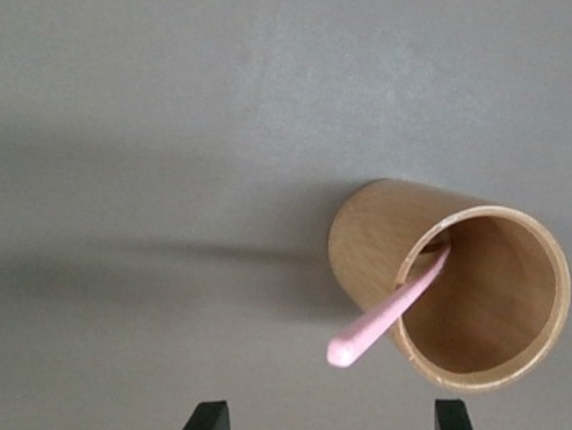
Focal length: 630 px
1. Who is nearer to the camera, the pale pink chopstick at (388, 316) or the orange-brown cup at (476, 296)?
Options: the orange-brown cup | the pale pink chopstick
the pale pink chopstick
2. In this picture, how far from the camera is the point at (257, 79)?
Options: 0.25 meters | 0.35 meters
0.35 meters
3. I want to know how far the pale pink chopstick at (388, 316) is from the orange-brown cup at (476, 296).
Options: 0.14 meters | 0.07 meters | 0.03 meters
0.14 meters
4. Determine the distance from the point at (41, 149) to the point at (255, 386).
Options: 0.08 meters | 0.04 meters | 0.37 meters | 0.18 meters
0.18 meters
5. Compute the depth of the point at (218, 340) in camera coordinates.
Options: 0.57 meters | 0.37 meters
0.37 meters
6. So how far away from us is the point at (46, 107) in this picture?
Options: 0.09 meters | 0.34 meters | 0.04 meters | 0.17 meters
0.34 meters
